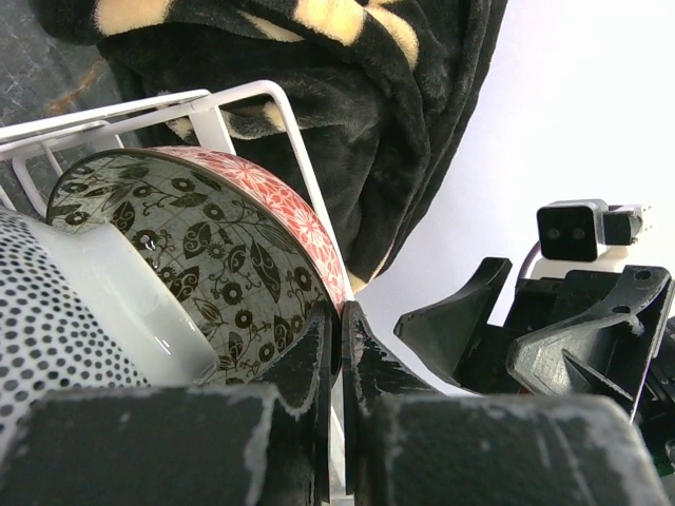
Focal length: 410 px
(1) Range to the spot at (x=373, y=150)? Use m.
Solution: 0.294 m
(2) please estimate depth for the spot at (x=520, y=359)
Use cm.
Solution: 17.8 cm
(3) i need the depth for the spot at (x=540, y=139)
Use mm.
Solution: 494 mm
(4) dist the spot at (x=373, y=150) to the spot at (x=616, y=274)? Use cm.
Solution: 17.5 cm
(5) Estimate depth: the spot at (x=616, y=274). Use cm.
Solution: 25.1 cm
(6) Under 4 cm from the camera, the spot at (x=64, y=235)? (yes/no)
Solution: no
